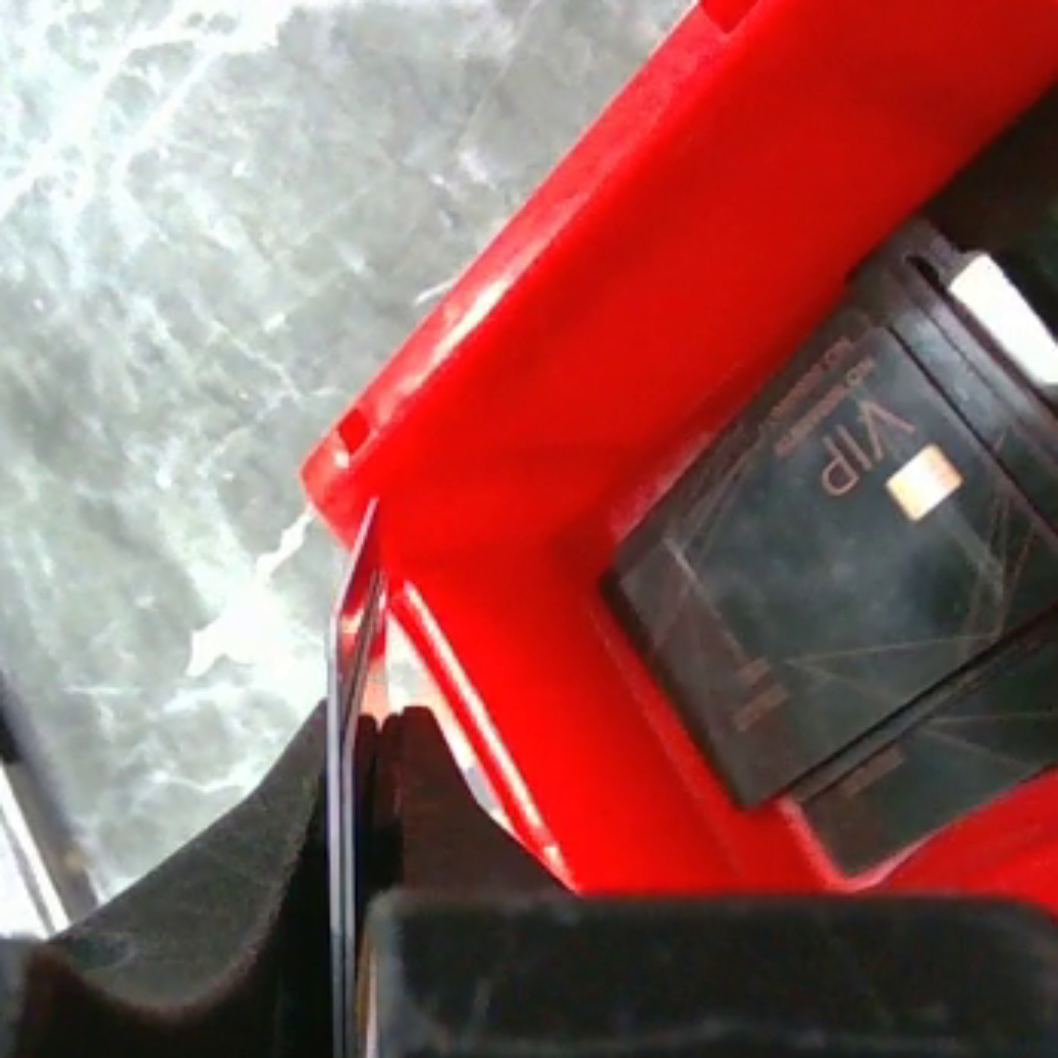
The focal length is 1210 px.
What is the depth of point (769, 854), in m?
0.239
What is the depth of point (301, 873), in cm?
8.9
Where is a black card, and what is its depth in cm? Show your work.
Location: (863, 551)
Opposite edges: (737, 429), (916, 696)
Span in the image = sqrt((916 - 737)^2 + (696 - 429)^2) = 321 px
Real span ≈ 5.8 cm
Distance = focal length * real span / span in the image = 1210 * 5.8 / 321 = 21.9 cm
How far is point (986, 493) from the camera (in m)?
0.192
